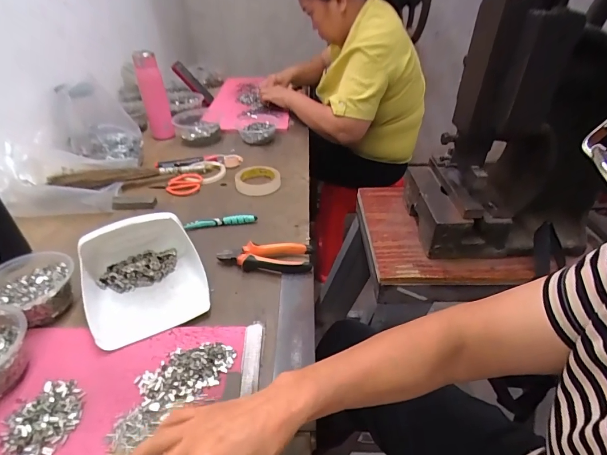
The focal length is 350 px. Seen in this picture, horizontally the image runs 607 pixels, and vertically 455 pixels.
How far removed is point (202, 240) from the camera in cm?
60.9

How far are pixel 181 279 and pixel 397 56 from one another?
848mm

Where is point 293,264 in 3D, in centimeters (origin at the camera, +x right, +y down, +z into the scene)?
(-1.5, 5.6, 53.8)

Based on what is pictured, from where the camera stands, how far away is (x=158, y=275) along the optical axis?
53.3cm

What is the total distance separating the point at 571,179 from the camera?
59.1 cm

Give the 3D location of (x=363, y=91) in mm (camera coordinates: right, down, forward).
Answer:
(166, -374, 967)

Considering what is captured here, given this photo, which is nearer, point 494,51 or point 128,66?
point 494,51

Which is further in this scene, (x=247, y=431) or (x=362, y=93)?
(x=362, y=93)

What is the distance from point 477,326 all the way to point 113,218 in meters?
0.64

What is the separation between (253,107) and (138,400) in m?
0.96

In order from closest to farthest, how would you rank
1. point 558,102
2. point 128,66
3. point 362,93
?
point 558,102 → point 362,93 → point 128,66

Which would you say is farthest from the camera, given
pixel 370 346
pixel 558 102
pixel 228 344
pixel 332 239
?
pixel 332 239

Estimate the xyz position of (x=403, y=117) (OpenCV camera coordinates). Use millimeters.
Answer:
(312, -342, 1093)

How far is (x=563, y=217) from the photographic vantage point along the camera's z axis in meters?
0.62

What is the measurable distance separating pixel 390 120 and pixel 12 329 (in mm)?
1014

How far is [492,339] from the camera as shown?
0.35 m

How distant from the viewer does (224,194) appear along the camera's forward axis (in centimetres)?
75.0

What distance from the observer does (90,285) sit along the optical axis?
0.49 meters

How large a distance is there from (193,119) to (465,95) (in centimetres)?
73.3

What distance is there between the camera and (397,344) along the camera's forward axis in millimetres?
373

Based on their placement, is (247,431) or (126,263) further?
(126,263)

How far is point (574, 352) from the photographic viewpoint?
0.939ft

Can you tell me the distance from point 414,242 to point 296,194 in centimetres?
26.1
